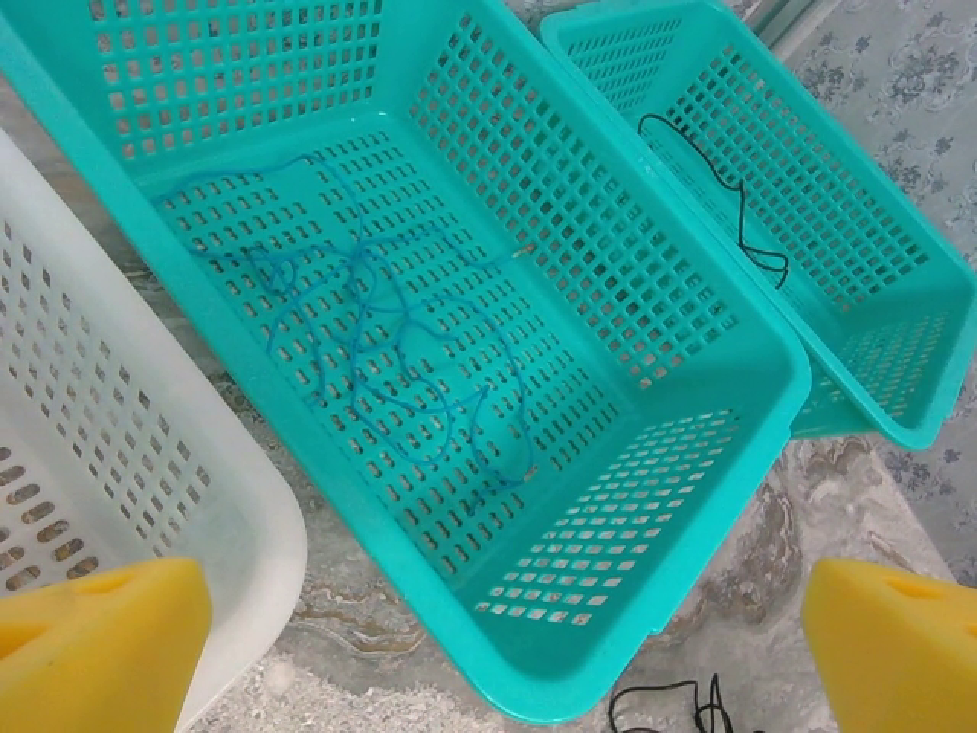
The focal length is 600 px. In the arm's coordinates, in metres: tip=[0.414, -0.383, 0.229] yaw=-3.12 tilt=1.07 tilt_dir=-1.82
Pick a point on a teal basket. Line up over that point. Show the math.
Teal basket: at (538, 390)
Where the gripper would land: (292, 685)
Gap right in the picture ≈ 0.117 m
Gap up in the picture ≈ 0.166 m
Picture right, in the arm's axes = (cos(yaw), sin(yaw)) = (cos(-3.12), sin(-3.12)) = (-1.000, -0.022)
Picture up, in the arm's axes = (-sin(yaw), cos(yaw)) = (0.022, -1.000)
Move = gap right × picture right + gap up × picture up = 0.117 × (-1.000, -0.022) + 0.166 × (0.022, -1.000) = (-0.113, -0.169) m
New position = tip + move = (0.414, -0.383) + (-0.113, -0.169) = (0.301, -0.552) m
Distance to move = √((-0.113)² + (-0.169)²) = 0.203 m
Lined up to begin with (within 0.02 m)? 0.203 ≥ 0.02, so no
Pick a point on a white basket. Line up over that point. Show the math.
White basket: at (127, 461)
Where the gripper would land: (292, 685)
Gap right in the picture ≈ -0.079 m
Gap up in the picture ≈ 0.065 m
Picture right, in the arm's axes = (cos(yaw), sin(yaw)) = (cos(-3.12), sin(-3.12)) = (-1.000, -0.022)
Picture up, in the arm's axes = (-sin(yaw), cos(yaw)) = (0.022, -1.000)
Move = gap right × picture right + gap up × picture up = -0.079 × (-1.000, -0.022) + 0.065 × (0.022, -1.000) = (0.080, -0.063) m
New position = tip + move = (0.414, -0.383) + (0.080, -0.063) = (0.494, -0.446) m
Distance to move = √(0.080² + (-0.063)²) = 0.102 m
Lined up to begin with (within 0.02 m)? 0.102 ≥ 0.02, so no
